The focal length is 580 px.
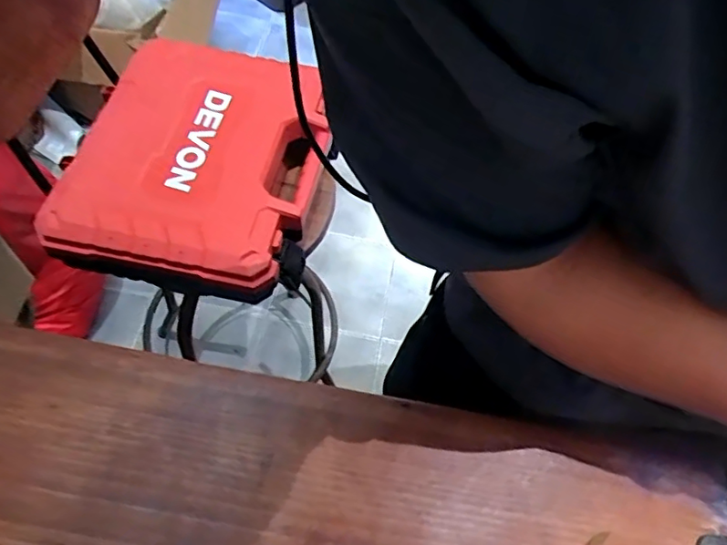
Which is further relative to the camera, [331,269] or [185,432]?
[331,269]

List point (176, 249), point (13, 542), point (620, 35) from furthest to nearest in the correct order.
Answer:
point (176, 249) > point (13, 542) > point (620, 35)

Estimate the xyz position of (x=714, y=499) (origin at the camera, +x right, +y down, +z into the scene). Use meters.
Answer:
(0.227, 0.147, 0.373)

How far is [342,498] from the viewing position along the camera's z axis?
356 mm

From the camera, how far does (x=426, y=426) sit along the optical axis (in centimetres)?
38.8

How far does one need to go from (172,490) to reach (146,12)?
5.476 feet

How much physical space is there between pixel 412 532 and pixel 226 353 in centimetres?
119.0

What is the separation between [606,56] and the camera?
0.186m

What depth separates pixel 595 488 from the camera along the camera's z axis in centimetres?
37.2

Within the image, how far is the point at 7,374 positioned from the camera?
37.3 centimetres

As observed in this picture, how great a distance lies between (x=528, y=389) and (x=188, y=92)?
609 mm

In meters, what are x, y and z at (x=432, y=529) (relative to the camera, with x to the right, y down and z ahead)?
(0.042, 0.156, 0.350)

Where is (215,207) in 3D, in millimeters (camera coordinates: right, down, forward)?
(-179, -79, 698)

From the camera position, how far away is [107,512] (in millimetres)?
339

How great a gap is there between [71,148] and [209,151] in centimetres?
137.0

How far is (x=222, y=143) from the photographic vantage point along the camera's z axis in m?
0.745

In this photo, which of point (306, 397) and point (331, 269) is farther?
point (331, 269)

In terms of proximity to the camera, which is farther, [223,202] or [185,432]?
[223,202]

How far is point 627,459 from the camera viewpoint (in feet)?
1.262

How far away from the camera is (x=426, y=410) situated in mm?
397

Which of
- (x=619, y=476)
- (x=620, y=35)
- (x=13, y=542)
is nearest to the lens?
(x=620, y=35)

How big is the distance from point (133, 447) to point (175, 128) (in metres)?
0.526

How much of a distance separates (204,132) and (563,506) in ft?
2.017
